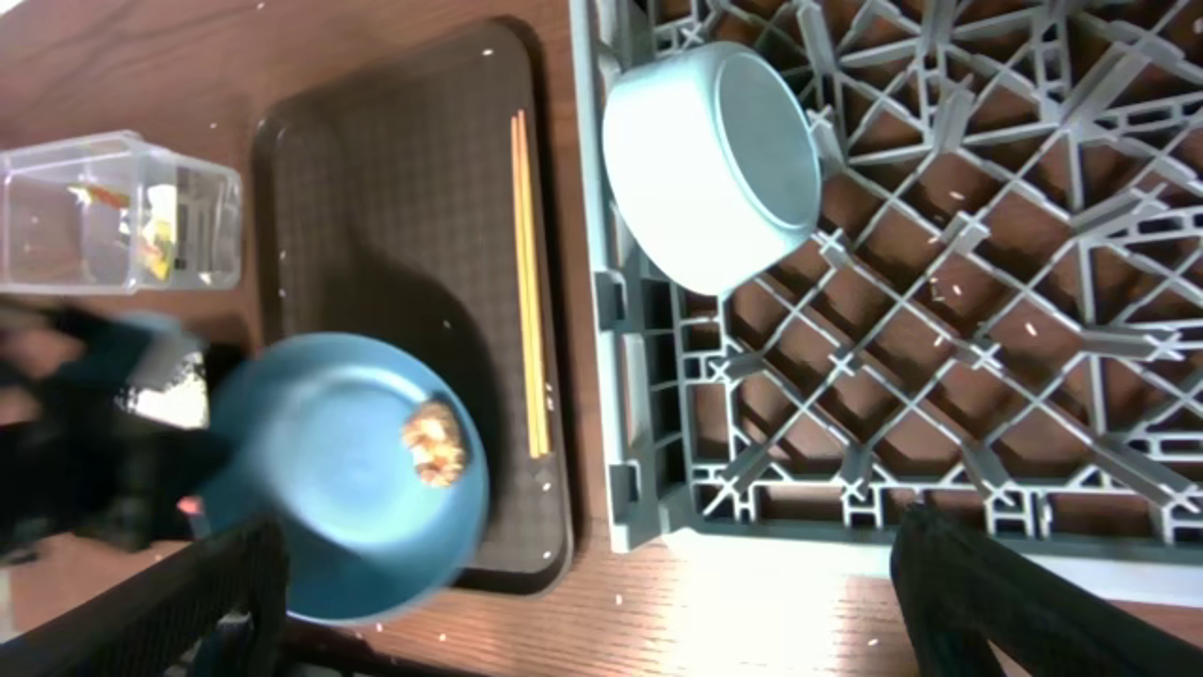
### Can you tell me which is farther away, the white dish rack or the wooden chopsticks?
The wooden chopsticks

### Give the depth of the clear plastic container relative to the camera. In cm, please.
66.9 cm

